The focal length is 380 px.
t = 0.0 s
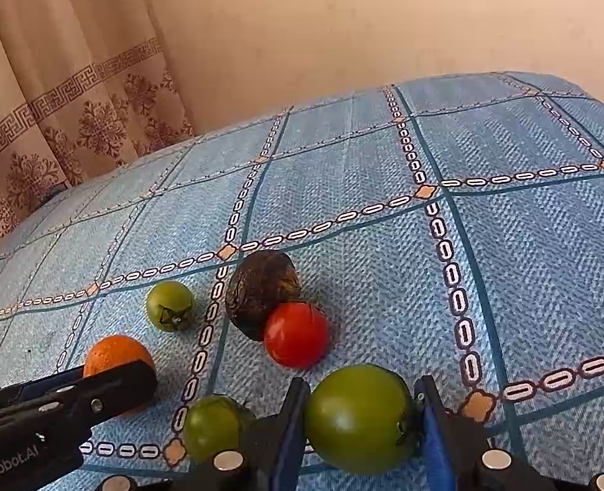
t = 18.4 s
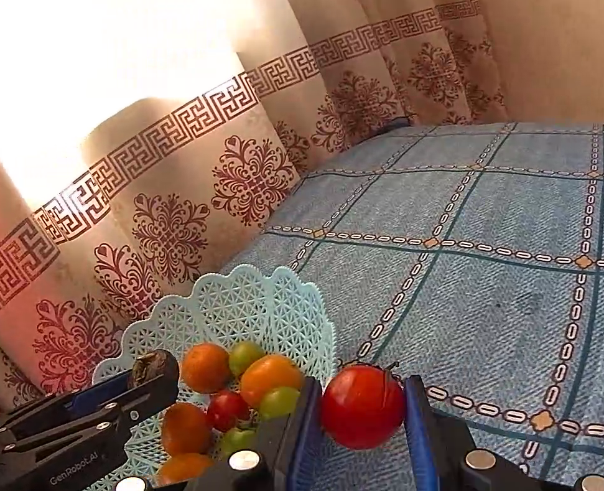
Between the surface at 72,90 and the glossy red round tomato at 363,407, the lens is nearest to the glossy red round tomato at 363,407.
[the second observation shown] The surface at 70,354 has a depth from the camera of 12.8 inches.
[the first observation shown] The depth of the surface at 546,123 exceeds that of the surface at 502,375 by 4.8 inches.
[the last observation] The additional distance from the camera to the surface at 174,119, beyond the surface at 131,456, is 9.5 inches.
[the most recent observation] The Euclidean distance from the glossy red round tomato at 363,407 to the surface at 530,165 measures 13.7 inches.
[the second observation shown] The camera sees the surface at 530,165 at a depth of 13.4 inches.
